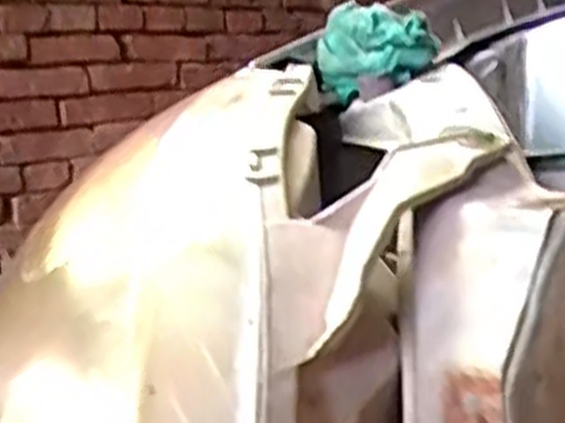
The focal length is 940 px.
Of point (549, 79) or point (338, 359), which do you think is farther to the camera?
point (549, 79)

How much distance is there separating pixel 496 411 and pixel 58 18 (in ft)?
5.855

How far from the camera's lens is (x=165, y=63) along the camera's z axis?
6.881 ft

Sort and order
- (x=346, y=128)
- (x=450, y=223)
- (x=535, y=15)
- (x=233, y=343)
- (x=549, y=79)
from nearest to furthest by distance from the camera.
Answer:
1. (x=233, y=343)
2. (x=450, y=223)
3. (x=346, y=128)
4. (x=549, y=79)
5. (x=535, y=15)

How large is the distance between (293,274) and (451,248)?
55mm

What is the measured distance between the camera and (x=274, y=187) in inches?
14.05

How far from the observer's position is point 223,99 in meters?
0.488

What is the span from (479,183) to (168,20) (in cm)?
185.4

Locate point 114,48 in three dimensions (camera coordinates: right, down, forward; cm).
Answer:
(-36.7, -35.8, 203.4)

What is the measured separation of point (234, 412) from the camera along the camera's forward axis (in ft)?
0.886

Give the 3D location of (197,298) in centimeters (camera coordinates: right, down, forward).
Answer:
(-2.8, 2.8, 30.4)

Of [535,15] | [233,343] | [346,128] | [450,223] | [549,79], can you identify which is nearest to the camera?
[233,343]

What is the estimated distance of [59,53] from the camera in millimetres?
1971

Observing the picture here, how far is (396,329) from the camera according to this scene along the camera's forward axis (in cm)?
34.2

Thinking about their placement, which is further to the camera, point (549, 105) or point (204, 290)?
point (549, 105)

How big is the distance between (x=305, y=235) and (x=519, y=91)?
47.3 centimetres

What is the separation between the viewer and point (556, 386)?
1.018 ft

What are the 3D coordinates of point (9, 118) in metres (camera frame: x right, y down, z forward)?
(-0.567, -0.194, 1.916)

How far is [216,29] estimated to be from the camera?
220.0 cm

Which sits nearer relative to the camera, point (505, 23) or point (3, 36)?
point (505, 23)

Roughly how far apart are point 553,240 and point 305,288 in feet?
0.264

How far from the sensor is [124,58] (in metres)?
2.059
